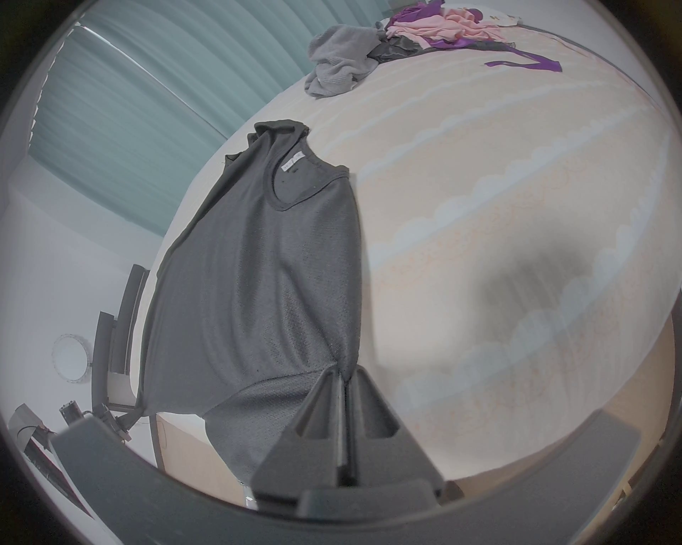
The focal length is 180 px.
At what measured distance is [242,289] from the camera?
14.3 centimetres

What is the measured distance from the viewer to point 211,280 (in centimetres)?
18.8

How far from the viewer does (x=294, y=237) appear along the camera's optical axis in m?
0.137

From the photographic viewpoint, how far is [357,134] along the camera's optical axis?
0.557ft

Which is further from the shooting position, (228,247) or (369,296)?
(228,247)

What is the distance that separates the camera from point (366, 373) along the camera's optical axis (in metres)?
0.081

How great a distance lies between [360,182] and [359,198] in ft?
0.061

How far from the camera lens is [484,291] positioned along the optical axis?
0.242 feet

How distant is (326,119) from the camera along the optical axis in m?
0.225

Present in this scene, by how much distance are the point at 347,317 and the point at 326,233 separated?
0.188 ft

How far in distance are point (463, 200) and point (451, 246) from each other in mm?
32

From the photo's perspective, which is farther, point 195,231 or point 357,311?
point 195,231

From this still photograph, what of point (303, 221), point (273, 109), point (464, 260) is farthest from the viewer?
point (273, 109)

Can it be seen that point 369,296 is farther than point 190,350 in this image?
No

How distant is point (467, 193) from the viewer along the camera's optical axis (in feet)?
0.304

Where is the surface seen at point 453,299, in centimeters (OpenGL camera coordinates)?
(5.4, -1.3, -8.0)

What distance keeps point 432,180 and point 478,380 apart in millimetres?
119

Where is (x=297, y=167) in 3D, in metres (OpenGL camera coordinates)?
(-0.047, 0.113, -0.180)

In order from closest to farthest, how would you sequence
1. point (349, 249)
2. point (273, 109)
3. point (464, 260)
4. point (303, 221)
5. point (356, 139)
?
1. point (464, 260)
2. point (349, 249)
3. point (303, 221)
4. point (356, 139)
5. point (273, 109)

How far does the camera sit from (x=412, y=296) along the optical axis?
0.298 feet

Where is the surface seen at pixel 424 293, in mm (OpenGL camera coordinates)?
(42, -11, -88)

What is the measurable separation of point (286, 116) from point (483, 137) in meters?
0.446

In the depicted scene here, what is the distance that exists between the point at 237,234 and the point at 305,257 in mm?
116
